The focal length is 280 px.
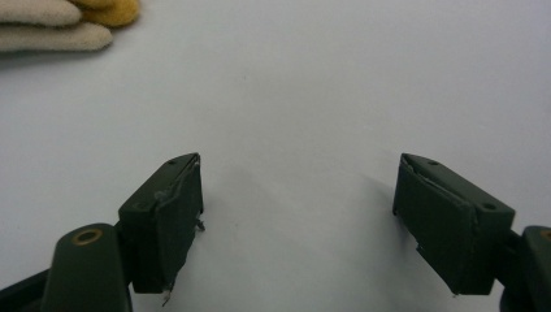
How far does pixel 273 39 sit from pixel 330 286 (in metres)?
0.124

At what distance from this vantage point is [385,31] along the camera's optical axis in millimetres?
159

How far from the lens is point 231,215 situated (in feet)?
0.348

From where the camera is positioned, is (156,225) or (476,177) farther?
(476,177)

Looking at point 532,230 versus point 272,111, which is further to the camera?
point 272,111

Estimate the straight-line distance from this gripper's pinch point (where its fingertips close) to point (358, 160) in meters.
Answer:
0.027

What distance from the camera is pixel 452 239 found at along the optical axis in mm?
66

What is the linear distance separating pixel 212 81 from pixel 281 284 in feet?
0.317

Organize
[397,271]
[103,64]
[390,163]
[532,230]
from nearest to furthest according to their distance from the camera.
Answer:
[532,230] < [397,271] < [390,163] < [103,64]

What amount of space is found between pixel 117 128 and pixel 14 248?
0.057 m

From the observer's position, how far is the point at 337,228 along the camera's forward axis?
10.5 cm

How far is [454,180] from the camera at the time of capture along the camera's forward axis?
73mm

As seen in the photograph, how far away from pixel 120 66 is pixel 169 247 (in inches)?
4.51

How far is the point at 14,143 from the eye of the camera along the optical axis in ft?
0.395

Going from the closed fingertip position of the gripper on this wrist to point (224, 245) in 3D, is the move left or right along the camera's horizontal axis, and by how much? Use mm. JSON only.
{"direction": "left", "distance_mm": 27}

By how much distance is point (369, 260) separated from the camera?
9.9 centimetres

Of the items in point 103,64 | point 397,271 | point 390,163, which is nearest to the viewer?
point 397,271

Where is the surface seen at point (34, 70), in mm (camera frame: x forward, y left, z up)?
(140, 120, 42)

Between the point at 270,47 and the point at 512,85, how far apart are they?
0.125m

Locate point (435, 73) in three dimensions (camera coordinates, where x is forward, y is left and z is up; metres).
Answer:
(0.144, -0.083, 0.042)

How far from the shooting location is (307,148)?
121 millimetres

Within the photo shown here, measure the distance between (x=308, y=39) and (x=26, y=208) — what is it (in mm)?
148

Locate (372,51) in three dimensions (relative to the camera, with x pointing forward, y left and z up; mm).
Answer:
(151, -52, 56)

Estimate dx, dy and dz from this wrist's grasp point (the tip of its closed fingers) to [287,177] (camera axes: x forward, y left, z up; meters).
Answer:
(0.002, 0.004, -0.002)

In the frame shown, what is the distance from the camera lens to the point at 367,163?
0.388ft

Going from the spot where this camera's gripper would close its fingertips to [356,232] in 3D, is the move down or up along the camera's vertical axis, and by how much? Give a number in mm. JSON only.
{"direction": "down", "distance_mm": 22}

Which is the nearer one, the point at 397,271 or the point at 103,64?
the point at 397,271
